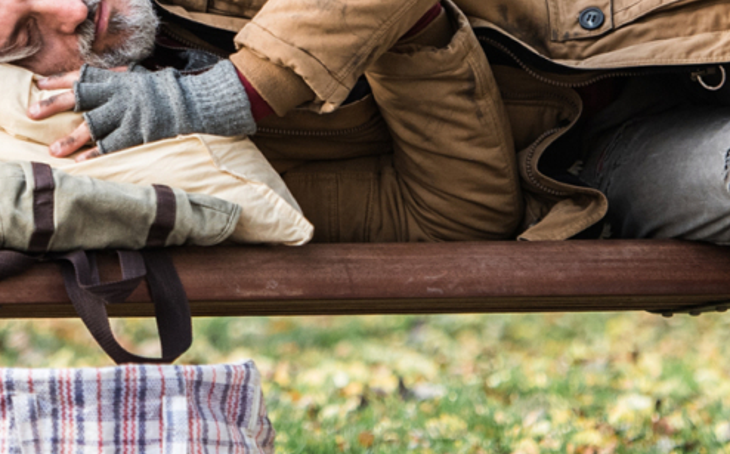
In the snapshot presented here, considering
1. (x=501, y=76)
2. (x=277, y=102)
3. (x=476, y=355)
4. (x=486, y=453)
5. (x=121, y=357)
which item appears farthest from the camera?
(x=476, y=355)

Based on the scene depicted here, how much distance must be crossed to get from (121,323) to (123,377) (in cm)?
840

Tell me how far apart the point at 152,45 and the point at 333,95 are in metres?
0.47

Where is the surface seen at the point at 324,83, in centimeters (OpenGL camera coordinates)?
(-6, 21, -452)

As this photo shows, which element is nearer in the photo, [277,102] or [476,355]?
[277,102]

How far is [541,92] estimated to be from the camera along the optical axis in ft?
17.8

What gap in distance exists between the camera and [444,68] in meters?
4.93

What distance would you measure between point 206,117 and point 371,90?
0.76 m

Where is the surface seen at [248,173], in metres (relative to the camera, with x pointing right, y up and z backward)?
(-0.17, 0.08, -4.46)

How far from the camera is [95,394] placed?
369 cm

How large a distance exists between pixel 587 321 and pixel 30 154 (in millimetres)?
8696

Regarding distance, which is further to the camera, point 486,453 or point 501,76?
point 486,453

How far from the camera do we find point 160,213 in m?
4.03

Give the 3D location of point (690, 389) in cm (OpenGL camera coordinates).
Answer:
(102, -51, -952)

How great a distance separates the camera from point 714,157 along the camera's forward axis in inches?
192

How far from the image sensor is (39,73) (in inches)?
188

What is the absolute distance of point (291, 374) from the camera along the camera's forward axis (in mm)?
10027

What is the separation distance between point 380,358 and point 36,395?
7246mm

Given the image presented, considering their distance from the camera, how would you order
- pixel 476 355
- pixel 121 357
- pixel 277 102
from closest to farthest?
pixel 121 357 → pixel 277 102 → pixel 476 355

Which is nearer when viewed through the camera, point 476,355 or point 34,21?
point 34,21

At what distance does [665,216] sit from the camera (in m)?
4.97

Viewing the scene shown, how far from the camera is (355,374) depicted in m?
9.92

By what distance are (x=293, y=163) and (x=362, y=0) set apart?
885mm
